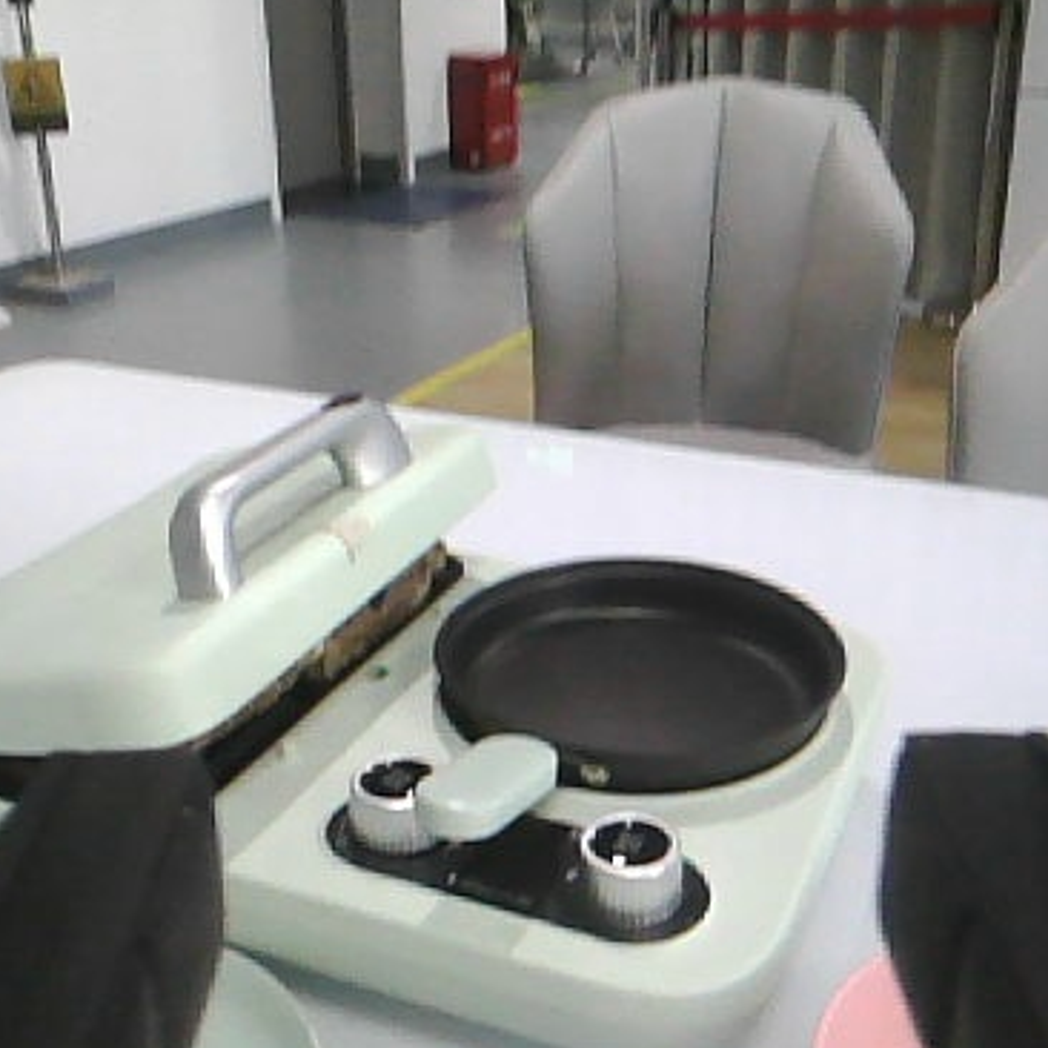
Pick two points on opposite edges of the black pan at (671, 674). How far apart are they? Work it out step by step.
Physical size ≈ 15.5 cm
Edges: (439, 675), (843, 675)
Size in the image = 843 − 439 = 404 px
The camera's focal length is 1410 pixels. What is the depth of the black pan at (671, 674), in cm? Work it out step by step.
Distance from the camera = focal length × physical size / size in the image = 1410 × 15.5 / 404 = 54.1 cm
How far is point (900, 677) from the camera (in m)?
0.688
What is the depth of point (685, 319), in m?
1.846
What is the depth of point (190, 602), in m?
0.491
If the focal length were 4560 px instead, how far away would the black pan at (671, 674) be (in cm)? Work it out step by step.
Distance from the camera = focal length × physical size / size in the image = 4560 × 15.5 / 404 = 175.0 cm
